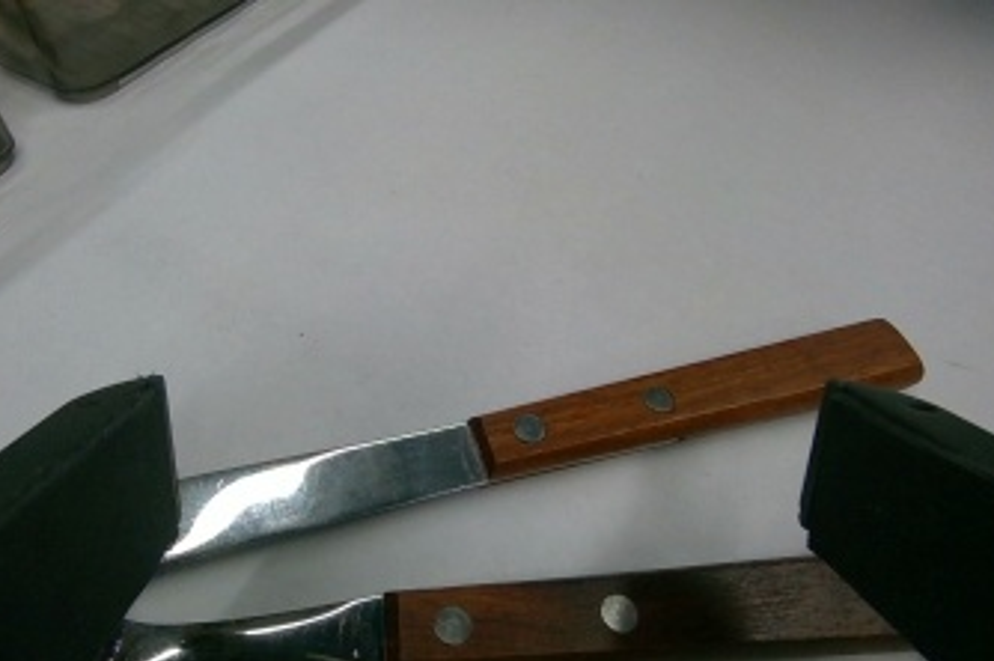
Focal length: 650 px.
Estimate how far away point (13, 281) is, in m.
0.146
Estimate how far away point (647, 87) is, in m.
0.210
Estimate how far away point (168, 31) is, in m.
0.197
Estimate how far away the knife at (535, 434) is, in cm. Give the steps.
Actual size ≈ 1.2 cm
Edges: (528, 406), (544, 470)
Size in the image = √((544 - 528)² + (470 - 406)²) = 66 px
Distance = focal length × actual size / size in the image = 650 × 1.2 / 66 = 11.8 cm
